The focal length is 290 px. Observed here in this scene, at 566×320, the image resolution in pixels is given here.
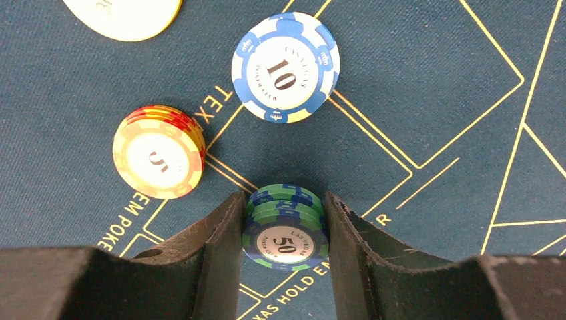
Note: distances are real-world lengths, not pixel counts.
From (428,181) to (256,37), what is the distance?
11.1 cm

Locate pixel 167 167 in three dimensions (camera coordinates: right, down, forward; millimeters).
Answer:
(-55, 2, 131)

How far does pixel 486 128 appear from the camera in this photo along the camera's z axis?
13.8cm

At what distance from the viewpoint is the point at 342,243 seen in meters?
0.097

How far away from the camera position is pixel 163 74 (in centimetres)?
12.5

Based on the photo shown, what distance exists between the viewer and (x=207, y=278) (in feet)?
0.267

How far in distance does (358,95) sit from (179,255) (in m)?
0.099

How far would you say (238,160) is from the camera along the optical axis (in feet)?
0.474

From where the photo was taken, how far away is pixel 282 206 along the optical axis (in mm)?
127

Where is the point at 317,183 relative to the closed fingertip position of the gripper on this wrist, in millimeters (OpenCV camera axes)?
(17, -16, 3)

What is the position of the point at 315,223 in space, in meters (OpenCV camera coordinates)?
(0.012, 0.026, 0.127)

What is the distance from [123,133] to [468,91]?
154 millimetres

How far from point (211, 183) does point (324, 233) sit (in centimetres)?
6.3

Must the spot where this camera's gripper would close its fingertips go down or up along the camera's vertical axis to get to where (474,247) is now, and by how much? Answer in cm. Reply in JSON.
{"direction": "down", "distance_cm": 2.4}

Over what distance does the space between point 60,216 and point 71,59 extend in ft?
0.290

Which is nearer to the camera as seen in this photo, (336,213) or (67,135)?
(336,213)

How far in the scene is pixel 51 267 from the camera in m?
0.035

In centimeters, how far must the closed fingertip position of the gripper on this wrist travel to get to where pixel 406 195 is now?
6.6

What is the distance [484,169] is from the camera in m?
0.148

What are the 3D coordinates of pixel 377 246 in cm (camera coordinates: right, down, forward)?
(2.5, 2.3, 8.0)

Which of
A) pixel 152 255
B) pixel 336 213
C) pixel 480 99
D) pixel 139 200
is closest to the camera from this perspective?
pixel 152 255

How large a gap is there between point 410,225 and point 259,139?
0.325 feet

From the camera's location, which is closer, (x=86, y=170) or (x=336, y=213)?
(x=336, y=213)

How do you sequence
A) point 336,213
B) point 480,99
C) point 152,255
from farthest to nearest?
point 480,99, point 336,213, point 152,255

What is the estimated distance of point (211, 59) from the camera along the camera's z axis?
12.3 centimetres

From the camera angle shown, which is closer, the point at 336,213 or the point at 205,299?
the point at 205,299

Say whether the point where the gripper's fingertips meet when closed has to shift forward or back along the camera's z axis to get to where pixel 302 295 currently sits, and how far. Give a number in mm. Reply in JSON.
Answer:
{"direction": "forward", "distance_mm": 42}
